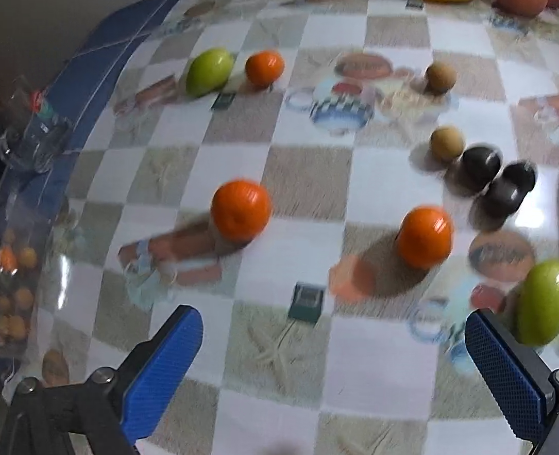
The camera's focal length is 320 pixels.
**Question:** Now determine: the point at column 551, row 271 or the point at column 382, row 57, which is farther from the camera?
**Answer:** The point at column 382, row 57.

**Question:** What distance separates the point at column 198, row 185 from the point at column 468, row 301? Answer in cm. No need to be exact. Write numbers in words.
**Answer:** Twenty-two centimetres.

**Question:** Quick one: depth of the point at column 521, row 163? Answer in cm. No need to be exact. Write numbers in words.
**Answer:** Seventeen centimetres.

